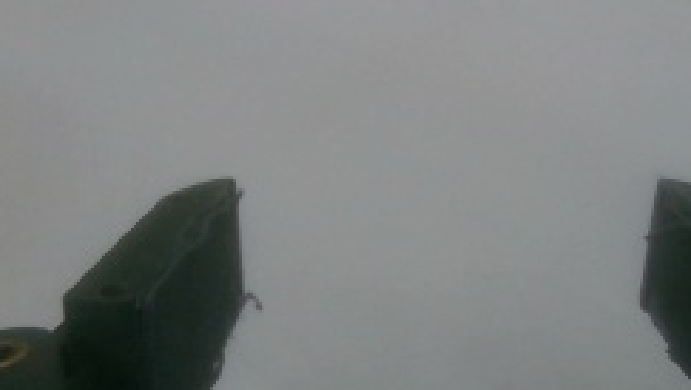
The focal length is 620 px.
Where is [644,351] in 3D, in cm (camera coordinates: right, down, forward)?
(8.5, 4.4, 17.0)

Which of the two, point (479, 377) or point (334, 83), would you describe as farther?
point (334, 83)

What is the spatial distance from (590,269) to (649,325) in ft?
0.083

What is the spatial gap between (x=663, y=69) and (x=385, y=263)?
18.6 cm

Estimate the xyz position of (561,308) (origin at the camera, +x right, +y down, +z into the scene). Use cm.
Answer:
(6.5, 3.4, 18.2)

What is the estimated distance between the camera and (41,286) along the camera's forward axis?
19.3 centimetres

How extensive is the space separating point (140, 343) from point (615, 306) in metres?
0.155

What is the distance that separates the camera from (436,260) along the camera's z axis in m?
0.198

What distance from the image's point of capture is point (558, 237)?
20.4cm

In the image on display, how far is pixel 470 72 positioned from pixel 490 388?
165 millimetres

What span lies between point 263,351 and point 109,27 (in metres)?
0.218

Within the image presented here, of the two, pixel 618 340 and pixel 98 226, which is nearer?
pixel 618 340

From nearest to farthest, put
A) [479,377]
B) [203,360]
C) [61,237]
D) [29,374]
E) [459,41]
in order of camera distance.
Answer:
[29,374] → [203,360] → [479,377] → [61,237] → [459,41]

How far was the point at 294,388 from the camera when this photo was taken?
16.5 cm

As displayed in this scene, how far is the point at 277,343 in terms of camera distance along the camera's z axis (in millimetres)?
176

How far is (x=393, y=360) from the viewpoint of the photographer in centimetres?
17.1

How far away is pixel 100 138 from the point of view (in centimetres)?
24.9

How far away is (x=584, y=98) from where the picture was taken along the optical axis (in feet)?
0.880

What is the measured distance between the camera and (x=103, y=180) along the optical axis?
230 millimetres

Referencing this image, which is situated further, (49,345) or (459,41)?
(459,41)

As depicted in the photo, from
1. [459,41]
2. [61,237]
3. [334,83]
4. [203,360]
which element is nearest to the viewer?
[203,360]

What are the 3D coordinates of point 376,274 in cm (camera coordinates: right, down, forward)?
(1.0, 2.5, 19.3)

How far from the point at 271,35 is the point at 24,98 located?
0.115 m
